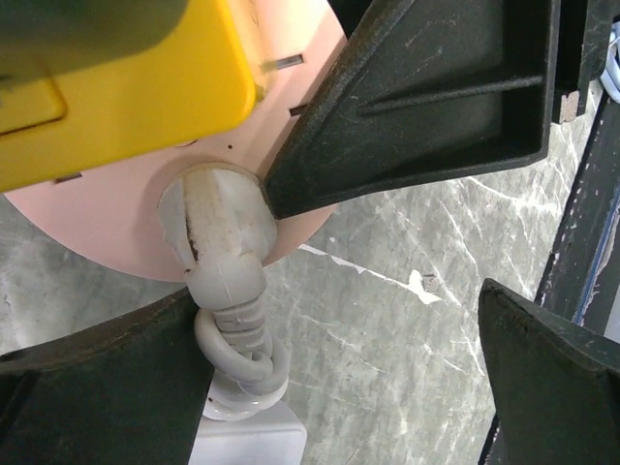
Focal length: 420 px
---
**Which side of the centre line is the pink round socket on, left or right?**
left

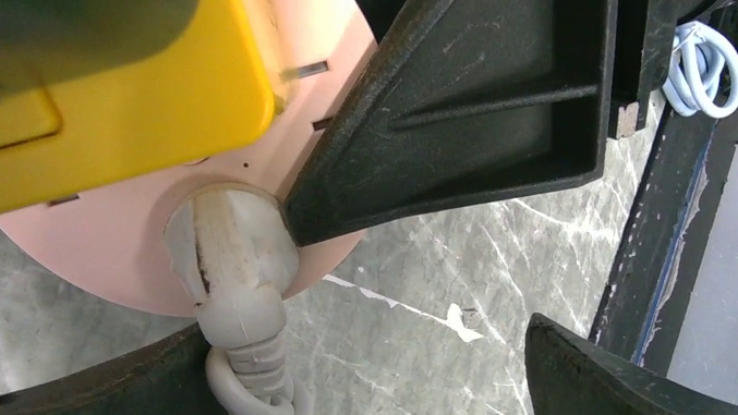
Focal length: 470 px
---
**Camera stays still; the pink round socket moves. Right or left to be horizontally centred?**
right

